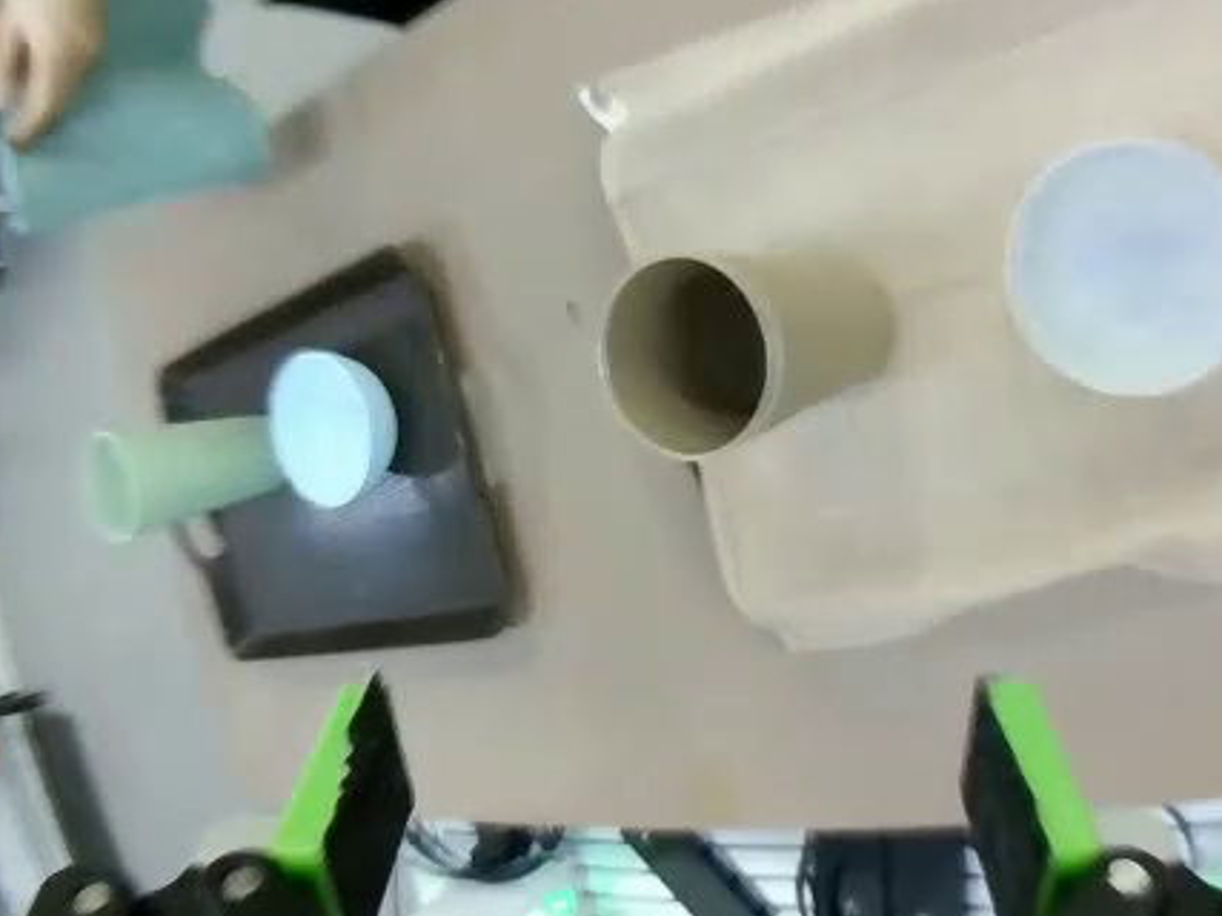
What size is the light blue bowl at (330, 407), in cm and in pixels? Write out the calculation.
Real span ~ 11.4 cm
Edges: (331, 353), (331, 508)
Span in pixels = 508 - 353 = 155 px
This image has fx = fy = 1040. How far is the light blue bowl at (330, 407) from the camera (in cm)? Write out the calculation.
Depth = focal length * real span / span in pixels = 1040 * 11.4 / 155 = 76.5 cm
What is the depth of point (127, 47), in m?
0.646
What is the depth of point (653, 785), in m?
0.686
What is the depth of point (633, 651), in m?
0.678
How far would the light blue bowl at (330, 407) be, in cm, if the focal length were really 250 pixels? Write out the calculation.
Depth = focal length * real span / span in pixels = 250 * 11.4 / 155 = 18.4 cm
